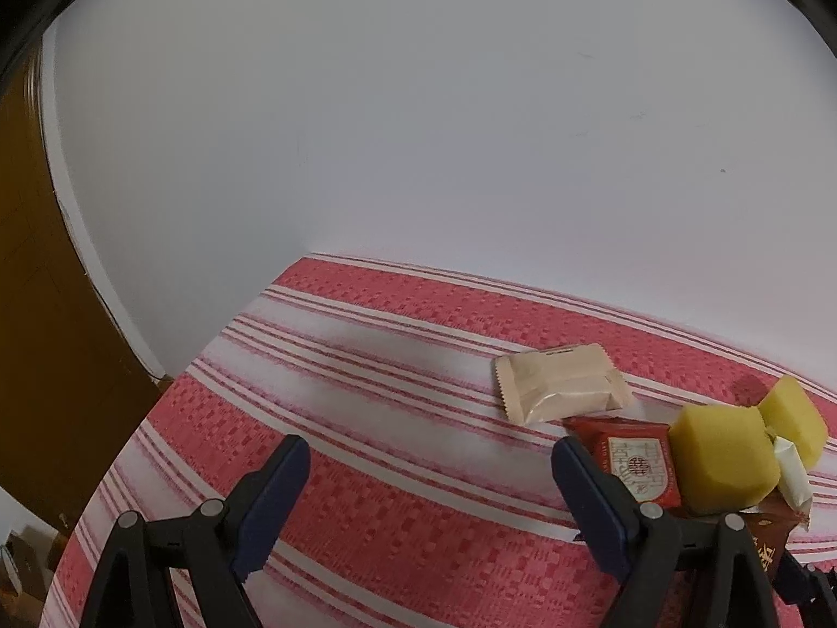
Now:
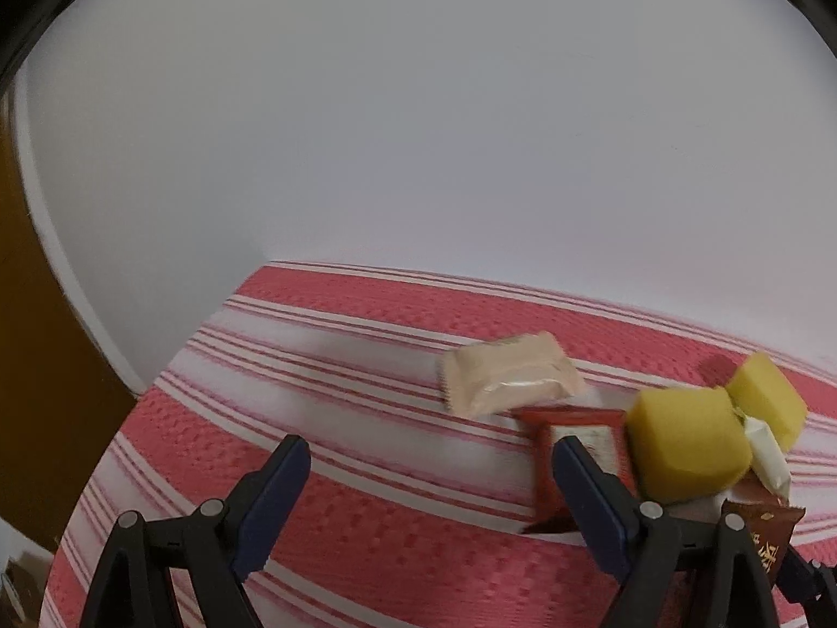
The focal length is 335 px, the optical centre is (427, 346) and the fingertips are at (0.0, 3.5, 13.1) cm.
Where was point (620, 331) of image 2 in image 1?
[662, 347]
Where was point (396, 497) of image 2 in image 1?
[425, 493]
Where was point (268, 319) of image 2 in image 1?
[309, 312]
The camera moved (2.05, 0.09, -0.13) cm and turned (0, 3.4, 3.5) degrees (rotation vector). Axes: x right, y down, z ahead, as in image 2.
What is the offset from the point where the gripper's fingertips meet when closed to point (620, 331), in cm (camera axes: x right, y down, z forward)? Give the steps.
In image 1: (662, 347)
Lens distortion: too large to triangulate
Depth by eye ~ 21.6 cm
Right of the camera ~ 14.2 cm
Down from the camera ~ -1.1 cm
From the fingertips = (right, down, depth) - fingertips = (14.2, -1.1, 21.6) - (0.0, 3.5, 13.1) = (14.2, -4.6, 8.5) cm
Would closing now pinch that exact spot? no
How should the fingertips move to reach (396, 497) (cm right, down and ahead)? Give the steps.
In image 1: (425, 493)
Lens distortion: too large to triangulate
Depth by eye ~ 14.5 cm
Right of the camera ~ -1.4 cm
Down from the camera ~ 7.1 cm
From the fingertips = (right, down, depth) - fingertips = (-1.4, 7.1, 14.5) - (0.0, 3.5, 13.1) = (-1.4, 3.6, 1.4) cm
Would closing now pinch that exact spot? no
